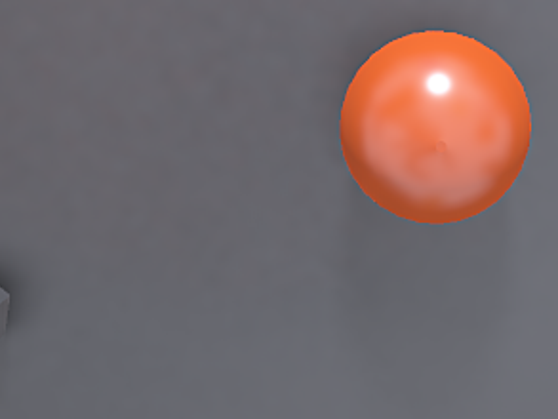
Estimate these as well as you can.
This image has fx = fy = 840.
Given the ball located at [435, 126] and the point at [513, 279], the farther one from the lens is the point at [513, 279].
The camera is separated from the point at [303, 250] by 219 mm.
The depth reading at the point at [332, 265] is 220 mm.
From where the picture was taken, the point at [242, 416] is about 234 mm away.
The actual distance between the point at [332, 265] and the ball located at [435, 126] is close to 65 mm.
